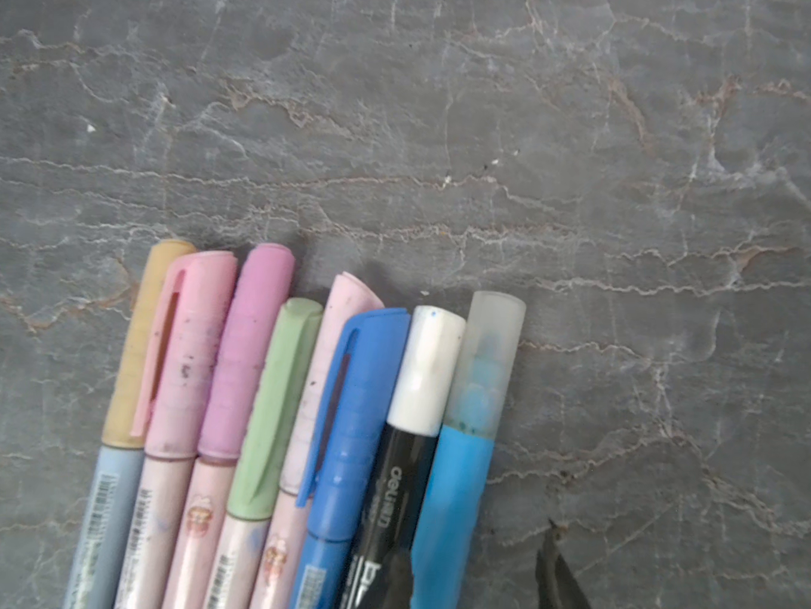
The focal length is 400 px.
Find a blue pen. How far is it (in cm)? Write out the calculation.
Location: (369, 352)
Endpoints: (297, 502), (359, 517)
Apparent span = √((359 - 297)² + (517 - 502)²) = 64 px
Real span ≈ 1.7 cm
Distance from the camera = focal length × real span / apparent span = 400 × 1.7 / 64 = 10.6 cm
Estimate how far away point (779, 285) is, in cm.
11.6
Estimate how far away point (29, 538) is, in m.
0.13
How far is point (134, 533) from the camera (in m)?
0.11
